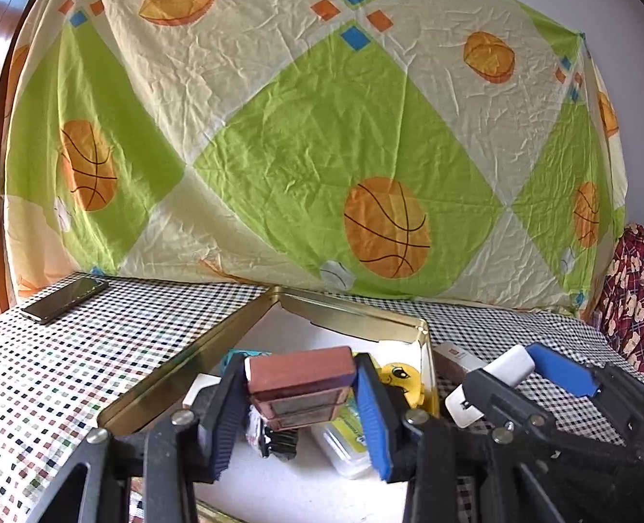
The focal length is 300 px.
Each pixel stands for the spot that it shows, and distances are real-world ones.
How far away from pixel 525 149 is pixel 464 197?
191 millimetres

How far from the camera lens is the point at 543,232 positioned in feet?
1.617

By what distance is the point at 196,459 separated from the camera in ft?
0.190

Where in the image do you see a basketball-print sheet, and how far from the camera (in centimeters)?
(308, 124), 39.7 centimeters

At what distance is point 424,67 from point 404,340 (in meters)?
0.426

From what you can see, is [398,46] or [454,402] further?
[398,46]

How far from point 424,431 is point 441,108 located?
48.9 cm

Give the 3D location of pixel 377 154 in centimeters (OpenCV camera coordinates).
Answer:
(8.5, -16.1, 42.2)

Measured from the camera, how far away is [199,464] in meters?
0.057

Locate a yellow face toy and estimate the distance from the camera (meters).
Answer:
(398,373), 0.238 meters

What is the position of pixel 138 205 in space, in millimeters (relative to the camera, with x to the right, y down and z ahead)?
(-292, -96, 403)

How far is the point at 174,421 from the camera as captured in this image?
0.065 m

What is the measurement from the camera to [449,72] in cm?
39.8

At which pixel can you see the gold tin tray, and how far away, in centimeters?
[193,356], 22.0 centimeters

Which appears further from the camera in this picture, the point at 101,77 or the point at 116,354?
the point at 101,77

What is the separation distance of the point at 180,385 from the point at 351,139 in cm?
38.2

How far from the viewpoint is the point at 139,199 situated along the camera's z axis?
402mm

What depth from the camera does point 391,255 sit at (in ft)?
1.528

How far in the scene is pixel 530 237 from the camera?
492mm

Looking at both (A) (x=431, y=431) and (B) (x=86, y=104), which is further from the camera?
(B) (x=86, y=104)

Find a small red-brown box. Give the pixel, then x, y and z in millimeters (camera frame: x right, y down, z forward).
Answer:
(301,373), at (-7, 41, 101)

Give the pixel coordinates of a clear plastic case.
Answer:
(342, 439)

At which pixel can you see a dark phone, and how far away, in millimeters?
(65, 298), 316 millimeters
